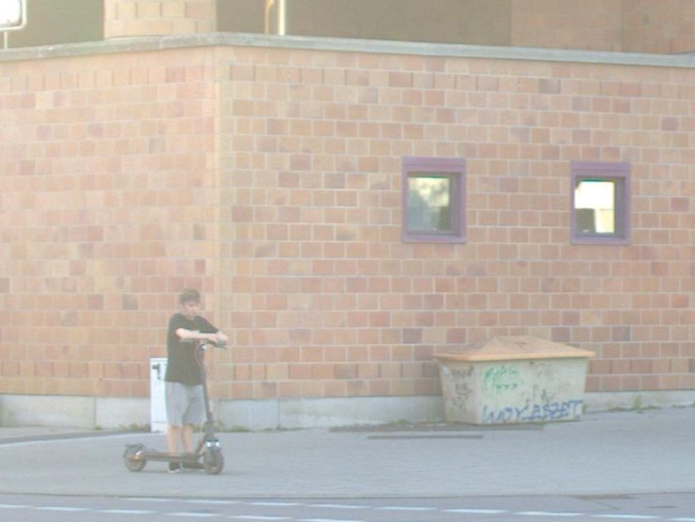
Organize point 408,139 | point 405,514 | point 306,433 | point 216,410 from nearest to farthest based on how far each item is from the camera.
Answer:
point 405,514 < point 216,410 < point 306,433 < point 408,139

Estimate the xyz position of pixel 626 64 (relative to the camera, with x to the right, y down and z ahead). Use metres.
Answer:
(3.43, -2.40, 37.65)

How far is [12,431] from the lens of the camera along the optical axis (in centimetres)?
3492

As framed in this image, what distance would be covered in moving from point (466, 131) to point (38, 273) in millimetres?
5511

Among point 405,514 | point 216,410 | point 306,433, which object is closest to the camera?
point 405,514

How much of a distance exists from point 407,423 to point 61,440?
426 centimetres

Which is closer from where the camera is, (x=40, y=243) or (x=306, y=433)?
(x=306, y=433)

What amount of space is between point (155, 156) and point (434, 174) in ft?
10.8

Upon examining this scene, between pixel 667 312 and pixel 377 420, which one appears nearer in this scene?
pixel 377 420

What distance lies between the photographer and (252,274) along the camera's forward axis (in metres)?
35.1

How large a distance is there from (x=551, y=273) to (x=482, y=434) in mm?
4591

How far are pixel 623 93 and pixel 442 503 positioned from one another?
14.6 m

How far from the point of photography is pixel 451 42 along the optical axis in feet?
119

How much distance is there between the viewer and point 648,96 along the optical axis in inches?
1489

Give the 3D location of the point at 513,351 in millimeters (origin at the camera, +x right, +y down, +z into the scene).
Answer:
(1904, 1025, 35167)

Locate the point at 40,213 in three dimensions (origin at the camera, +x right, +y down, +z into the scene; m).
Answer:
(-3.72, -0.57, 37.50)

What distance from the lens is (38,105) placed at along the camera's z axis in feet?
123

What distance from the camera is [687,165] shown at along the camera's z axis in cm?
3811

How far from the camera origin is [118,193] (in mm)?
36566

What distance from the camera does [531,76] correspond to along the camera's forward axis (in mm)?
36993

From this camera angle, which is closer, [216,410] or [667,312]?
[216,410]

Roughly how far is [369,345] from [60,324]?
13.1 ft

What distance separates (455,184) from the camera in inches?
1460
